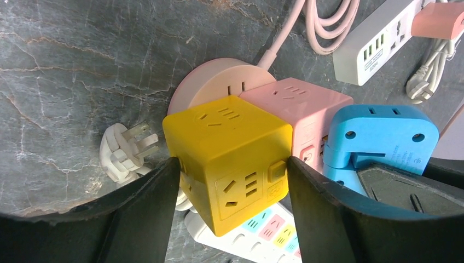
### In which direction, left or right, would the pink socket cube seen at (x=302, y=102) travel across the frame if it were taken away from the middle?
right

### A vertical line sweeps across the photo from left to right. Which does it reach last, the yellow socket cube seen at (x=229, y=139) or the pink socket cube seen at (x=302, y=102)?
the pink socket cube

